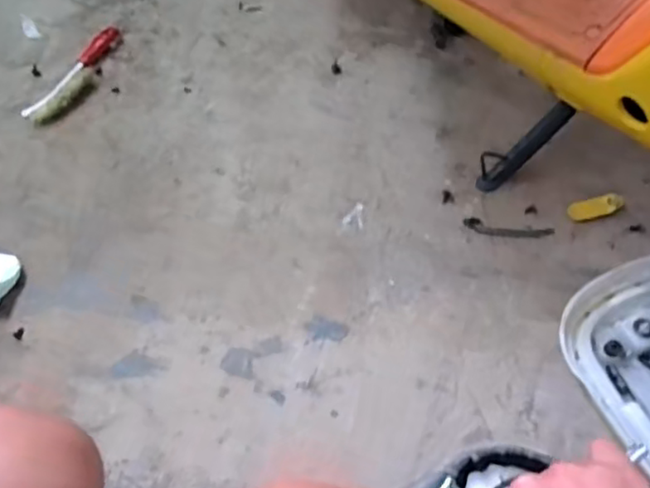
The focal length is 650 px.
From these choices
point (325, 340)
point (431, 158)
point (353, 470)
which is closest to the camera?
point (353, 470)

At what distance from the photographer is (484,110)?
991 millimetres

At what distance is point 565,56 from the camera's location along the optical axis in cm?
75.0

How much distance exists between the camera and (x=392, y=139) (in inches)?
38.35

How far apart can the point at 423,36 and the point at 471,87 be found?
13.8cm

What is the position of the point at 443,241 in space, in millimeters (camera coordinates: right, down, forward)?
(160, -4, 880)

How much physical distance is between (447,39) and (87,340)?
0.734 meters

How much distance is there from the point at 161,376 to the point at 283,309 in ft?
0.556

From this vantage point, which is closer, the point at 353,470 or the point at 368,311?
the point at 353,470

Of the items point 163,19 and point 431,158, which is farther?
point 163,19

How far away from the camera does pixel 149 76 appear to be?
107.3 cm

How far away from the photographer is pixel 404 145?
3.177 ft

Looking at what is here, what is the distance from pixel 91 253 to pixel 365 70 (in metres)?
0.517

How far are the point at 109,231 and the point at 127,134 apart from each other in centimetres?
18.7

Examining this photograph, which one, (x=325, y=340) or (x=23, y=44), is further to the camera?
(x=23, y=44)

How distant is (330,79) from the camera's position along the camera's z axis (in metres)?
1.052

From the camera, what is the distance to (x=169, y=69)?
1.080 metres

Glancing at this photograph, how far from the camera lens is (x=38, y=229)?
90.0 centimetres

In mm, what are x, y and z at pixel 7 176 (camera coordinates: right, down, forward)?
(-463, -98, 946)

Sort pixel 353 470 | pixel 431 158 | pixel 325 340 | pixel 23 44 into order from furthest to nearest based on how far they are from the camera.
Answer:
pixel 23 44
pixel 431 158
pixel 325 340
pixel 353 470

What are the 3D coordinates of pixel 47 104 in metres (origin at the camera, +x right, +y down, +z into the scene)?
(-0.438, -0.221, 1.028)

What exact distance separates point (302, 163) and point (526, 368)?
1.390ft

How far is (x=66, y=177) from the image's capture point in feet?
3.115
